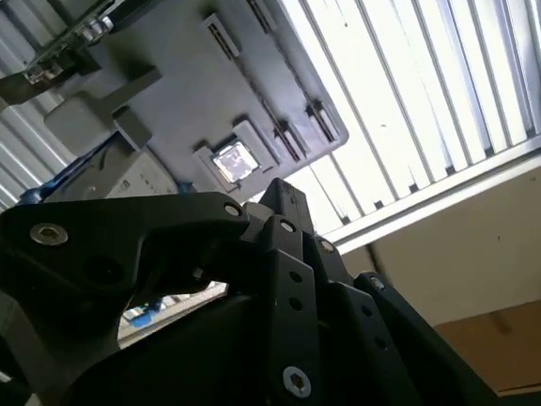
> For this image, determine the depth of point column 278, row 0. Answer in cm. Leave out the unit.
30.3
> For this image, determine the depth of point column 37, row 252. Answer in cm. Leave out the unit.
6.6
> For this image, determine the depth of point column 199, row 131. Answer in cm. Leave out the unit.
35.5
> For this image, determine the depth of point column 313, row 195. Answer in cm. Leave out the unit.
39.7
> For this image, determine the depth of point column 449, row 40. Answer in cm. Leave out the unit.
32.1
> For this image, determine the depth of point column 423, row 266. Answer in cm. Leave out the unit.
141.1
